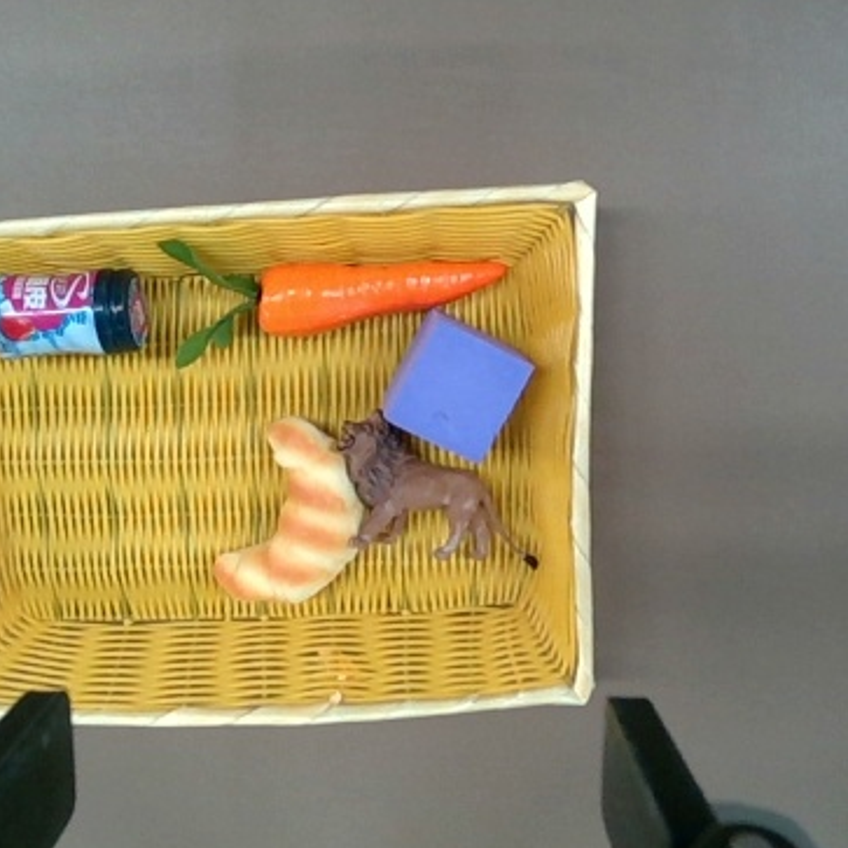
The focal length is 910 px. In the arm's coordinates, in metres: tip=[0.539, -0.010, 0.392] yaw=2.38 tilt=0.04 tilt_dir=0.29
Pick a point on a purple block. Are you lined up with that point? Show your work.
Purple block: at (456, 386)
Going straight down, the gripper lands at: (393, 408)
Offset right in the image ≈ 0.034 m
Offset up in the image ≈ 0.011 m
Image right, in the arm's axes = (cos(yaw), sin(yaw)) = (cos(2.38), sin(2.38)) = (-0.724, 0.690)
Image up, in the arm's axes = (-sin(yaw), cos(yaw)) = (-0.690, -0.724)
Move = offset right × image right + offset up × image up = 0.034 × (-0.724, 0.690) + 0.011 × (-0.690, -0.724) = (-0.032, 0.015) m
New position = tip + move = (0.539, -0.010) + (-0.032, 0.015) = (0.507, 0.005) m
Length of the move = √((-0.032)² + 0.015²) = 0.035 m
Lined up (within 0.02 m)? 0.035 ≥ 0.02, so no
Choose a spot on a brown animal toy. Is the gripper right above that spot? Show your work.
Brown animal toy: at (398, 484)
Going straight down, the gripper lands at: (393, 408)
Offset right in the image ≈ 0.001 m
Offset up in the image ≈ -0.050 m
Image right, in the arm's axes = (cos(yaw), sin(yaw)) = (cos(2.38), sin(2.38)) = (-0.724, 0.690)
Image up, in the arm's axes = (-sin(yaw), cos(yaw)) = (-0.690, -0.724)
Move = offset right × image right + offset up × image up = 0.001 × (-0.724, 0.690) + (-0.050) × (-0.690, -0.724) = (0.034, 0.037) m
New position = tip + move = (0.539, -0.010) + (0.034, 0.037) = (0.573, 0.027) m
Length of the move = √(0.034² + 0.037²) = 0.050 m
Lined up (within 0.02 m)? 0.050 ≥ 0.02, so no
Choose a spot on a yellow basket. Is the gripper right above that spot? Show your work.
Yellow basket: at (78, 491)
Going straight down, the gripper lands at: (393, 408)
Offset right in the image ≈ -0.198 m
Offset up in the image ≈ -0.060 m
Image right, in the arm's axes = (cos(yaw), sin(yaw)) = (cos(2.38), sin(2.38)) = (-0.724, 0.690)
Image up, in the arm's axes = (-sin(yaw), cos(yaw)) = (-0.690, -0.724)
Move = offset right × image right + offset up × image up = -0.198 × (-0.724, 0.690) + (-0.060) × (-0.690, -0.724) = (0.185, -0.093) m
New position = tip + move = (0.539, -0.010) + (0.185, -0.093) = (0.724, -0.103) m
Length of the move = √(0.185² + (-0.093)²) = 0.207 m
Lined up (within 0.02 m)? 0.207 ≥ 0.02, so no
